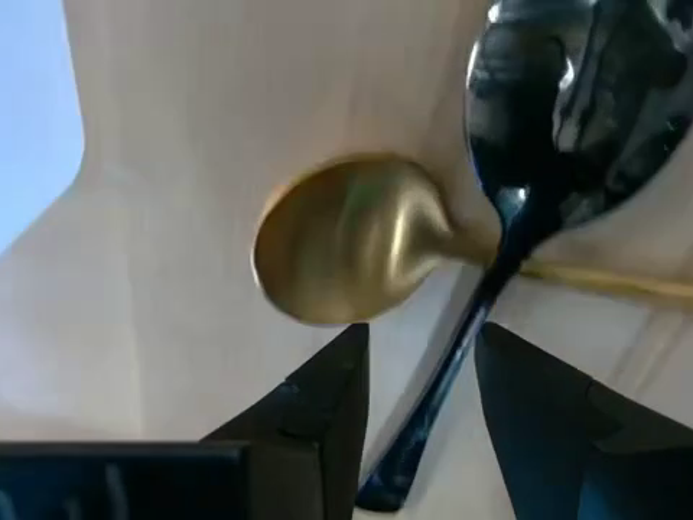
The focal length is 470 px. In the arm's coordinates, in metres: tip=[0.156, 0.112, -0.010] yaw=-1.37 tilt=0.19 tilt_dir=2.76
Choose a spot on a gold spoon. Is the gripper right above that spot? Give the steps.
Gold spoon: pixel (354, 257)
Where the gripper would land: (427, 340)
Offset right in the picture ≈ -0.015 m
Offset up in the picture ≈ 0.028 m
Picture right, in the arm's axes = (cos(yaw), sin(yaw)) = (cos(-1.37), sin(-1.37)) = (0.199, -0.980)
Picture up, in the arm's axes = (-sin(yaw), cos(yaw)) = (0.980, 0.199)
Move = offset right × picture right + offset up × picture up = -0.015 × (0.199, -0.980) + 0.028 × (0.980, 0.199) = (0.024, 0.020) m
Target = tip + move = (0.156, 0.112) + (0.024, 0.020) = (0.180, 0.132) m
Distance to move = √(0.024² + 0.020²) = 0.031 m
Lined up (within 0.02 m)? 0.031 ≥ 0.02, so no
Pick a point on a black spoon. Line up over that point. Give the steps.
Black spoon: pixel (555, 161)
Where the gripper would land: (427, 340)
Offset right in the picture ≈ 0.021 m
Offset up in the picture ≈ 0.047 m
Picture right, in the arm's axes = (cos(yaw), sin(yaw)) = (cos(-1.37), sin(-1.37)) = (0.199, -0.980)
Picture up, in the arm's axes = (-sin(yaw), cos(yaw)) = (0.980, 0.199)
Move = offset right × picture right + offset up × picture up = 0.021 × (0.199, -0.980) + 0.047 × (0.980, 0.199) = (0.050, -0.011) m
Target = tip + move = (0.156, 0.112) + (0.050, -0.011) = (0.206, 0.101) m
Distance to move = √(0.050² + (-0.011)²) = 0.051 m
Lined up before the move (within 0.02 m)? 0.051 ≥ 0.02, so no
